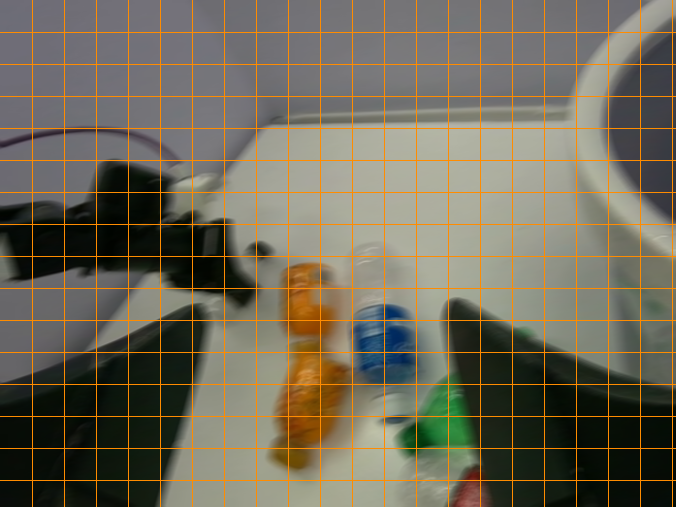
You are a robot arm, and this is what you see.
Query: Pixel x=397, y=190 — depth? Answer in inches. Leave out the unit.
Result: 24.9
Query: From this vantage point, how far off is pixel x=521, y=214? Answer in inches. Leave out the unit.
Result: 20.0
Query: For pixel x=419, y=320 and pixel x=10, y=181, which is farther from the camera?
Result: pixel x=10, y=181
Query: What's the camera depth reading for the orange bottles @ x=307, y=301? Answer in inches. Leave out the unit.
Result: 19.7
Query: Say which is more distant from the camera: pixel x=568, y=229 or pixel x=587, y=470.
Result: pixel x=568, y=229
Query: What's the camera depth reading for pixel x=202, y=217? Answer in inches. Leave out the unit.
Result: 20.5
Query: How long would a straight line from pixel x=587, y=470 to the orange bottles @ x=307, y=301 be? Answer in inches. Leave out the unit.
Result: 17.4
